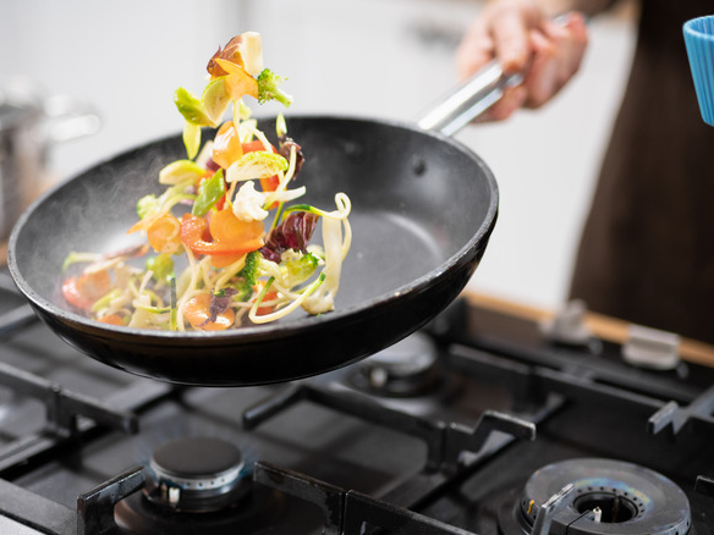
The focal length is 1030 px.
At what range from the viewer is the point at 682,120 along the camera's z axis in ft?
4.51

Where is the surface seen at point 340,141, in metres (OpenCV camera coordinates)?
(-0.01, -0.11, 0.90)

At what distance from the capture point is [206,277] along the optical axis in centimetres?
75

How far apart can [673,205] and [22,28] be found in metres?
1.84

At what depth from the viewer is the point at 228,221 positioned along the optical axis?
708 mm

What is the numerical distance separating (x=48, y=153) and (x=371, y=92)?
4.53 feet

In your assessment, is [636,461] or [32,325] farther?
[32,325]

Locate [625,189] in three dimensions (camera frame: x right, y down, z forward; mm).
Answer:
(385, -111, 1471)

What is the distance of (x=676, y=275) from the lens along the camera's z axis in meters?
1.42

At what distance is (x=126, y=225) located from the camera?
0.85 m

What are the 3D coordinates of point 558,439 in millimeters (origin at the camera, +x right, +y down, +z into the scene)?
(175, 150, 895)

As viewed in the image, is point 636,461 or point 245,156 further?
point 636,461

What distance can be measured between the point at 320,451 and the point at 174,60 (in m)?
2.10

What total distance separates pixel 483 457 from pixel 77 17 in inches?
87.4

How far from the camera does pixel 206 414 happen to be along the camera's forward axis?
0.92 metres

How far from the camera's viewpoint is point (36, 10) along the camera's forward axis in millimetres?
2647

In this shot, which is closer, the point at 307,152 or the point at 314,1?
the point at 307,152

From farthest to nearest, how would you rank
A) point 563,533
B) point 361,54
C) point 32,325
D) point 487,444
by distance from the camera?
point 361,54
point 32,325
point 487,444
point 563,533

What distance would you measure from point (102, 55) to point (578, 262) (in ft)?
5.61

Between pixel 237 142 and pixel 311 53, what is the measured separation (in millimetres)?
1936

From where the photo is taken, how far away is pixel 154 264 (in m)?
0.77

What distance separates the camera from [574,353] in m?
1.05

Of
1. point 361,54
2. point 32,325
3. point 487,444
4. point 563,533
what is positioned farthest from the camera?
point 361,54
